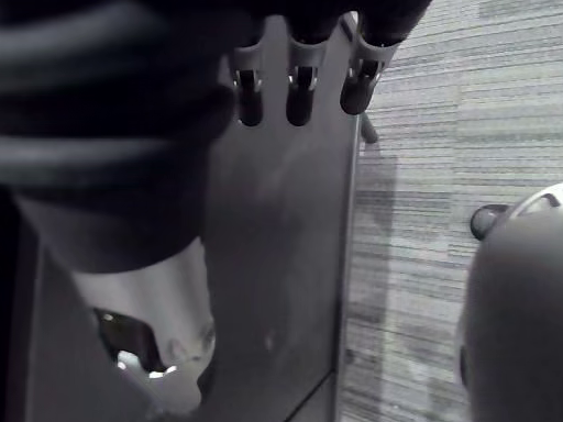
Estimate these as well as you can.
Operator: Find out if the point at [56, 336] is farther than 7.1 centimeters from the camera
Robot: yes
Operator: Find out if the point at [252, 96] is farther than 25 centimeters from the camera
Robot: no
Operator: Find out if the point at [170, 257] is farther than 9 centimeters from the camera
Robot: no
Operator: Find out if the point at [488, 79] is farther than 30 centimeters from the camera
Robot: yes
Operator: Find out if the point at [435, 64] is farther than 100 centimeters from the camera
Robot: no
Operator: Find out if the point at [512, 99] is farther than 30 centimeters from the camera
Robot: yes
